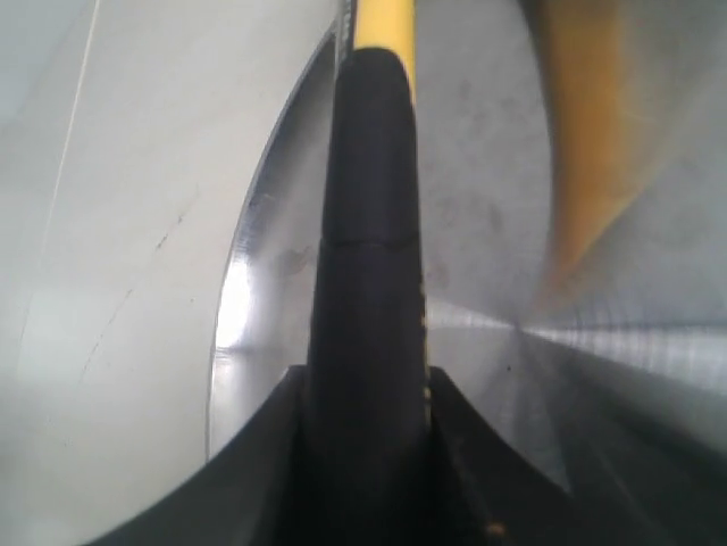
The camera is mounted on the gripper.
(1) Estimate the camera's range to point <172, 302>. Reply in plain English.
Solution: The depth of point <172, 302> is 0.301 m.
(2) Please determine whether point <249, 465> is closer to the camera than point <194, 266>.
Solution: yes
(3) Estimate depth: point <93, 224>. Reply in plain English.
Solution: Looking through the camera, point <93, 224> is about 0.447 m away.
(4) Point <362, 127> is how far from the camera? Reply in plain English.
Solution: Looking through the camera, point <362, 127> is about 0.102 m away.
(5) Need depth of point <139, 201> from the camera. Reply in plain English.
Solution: Point <139, 201> lies at roughly 0.377 m from the camera.
